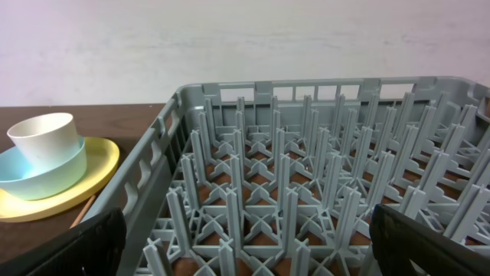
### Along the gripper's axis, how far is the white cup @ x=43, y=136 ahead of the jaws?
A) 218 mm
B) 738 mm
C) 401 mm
A

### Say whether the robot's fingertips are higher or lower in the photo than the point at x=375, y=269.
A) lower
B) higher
B

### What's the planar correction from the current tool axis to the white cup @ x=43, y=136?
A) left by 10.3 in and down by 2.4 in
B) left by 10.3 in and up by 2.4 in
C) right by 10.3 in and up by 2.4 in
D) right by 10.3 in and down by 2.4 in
A

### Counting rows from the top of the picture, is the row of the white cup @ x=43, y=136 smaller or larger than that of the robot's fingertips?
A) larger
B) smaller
B

